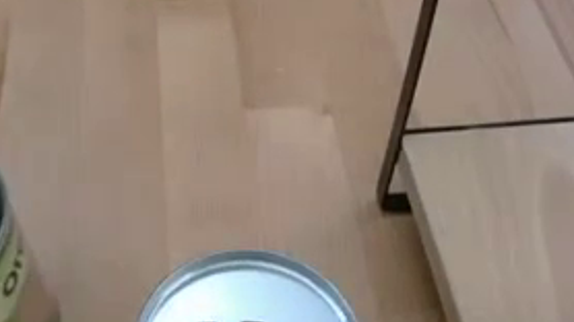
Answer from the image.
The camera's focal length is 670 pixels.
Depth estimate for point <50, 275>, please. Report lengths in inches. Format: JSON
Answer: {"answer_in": 11.9}
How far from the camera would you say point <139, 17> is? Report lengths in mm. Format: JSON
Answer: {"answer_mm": 424}
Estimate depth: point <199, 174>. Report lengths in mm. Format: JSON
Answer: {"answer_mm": 351}
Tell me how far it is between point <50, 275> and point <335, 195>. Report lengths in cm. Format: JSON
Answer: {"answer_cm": 14.8}
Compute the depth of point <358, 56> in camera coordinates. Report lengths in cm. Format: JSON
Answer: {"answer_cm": 41.7}
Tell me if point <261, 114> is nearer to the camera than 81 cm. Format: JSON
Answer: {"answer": true}
